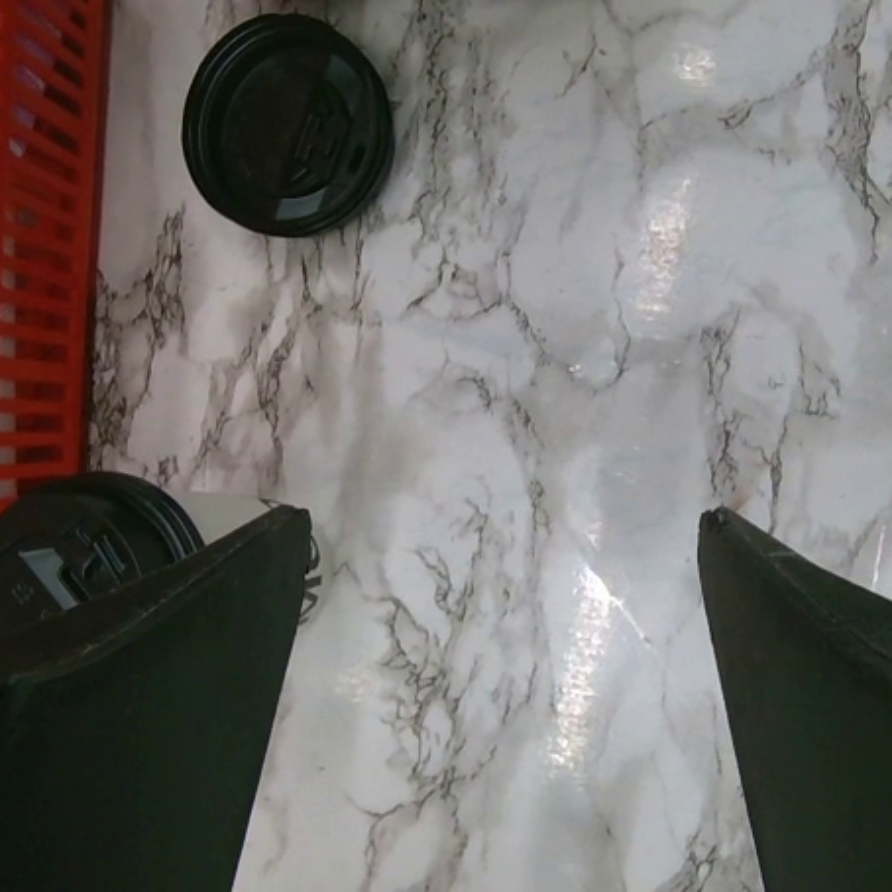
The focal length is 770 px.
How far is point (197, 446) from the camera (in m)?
0.367
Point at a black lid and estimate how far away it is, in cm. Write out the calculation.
Pixel: (285, 114)
Endpoints: (287, 14), (287, 236)
Size in the image = 236 − 14 = 222 px
Real size ≈ 9.4 cm
Depth = focal length × real size / size in the image = 770 × 9.4 / 222 = 32.6 cm
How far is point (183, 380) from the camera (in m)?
0.371
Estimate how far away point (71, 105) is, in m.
0.363
